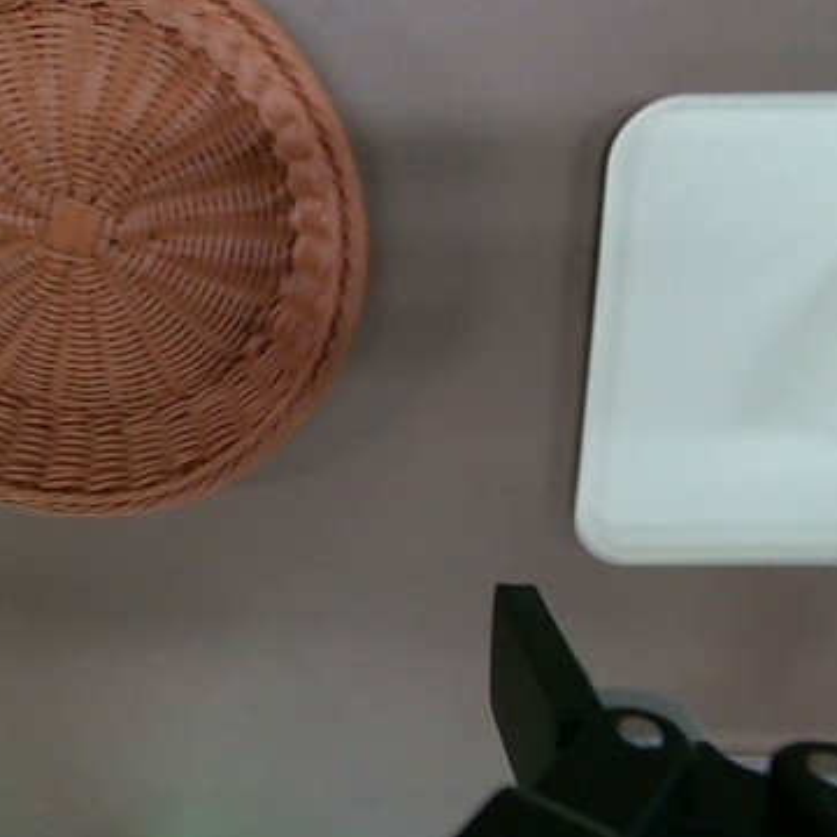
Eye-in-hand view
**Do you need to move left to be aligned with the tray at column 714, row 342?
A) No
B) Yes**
A)

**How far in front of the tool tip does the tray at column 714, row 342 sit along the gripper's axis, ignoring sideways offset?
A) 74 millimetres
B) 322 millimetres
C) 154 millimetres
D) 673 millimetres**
B)

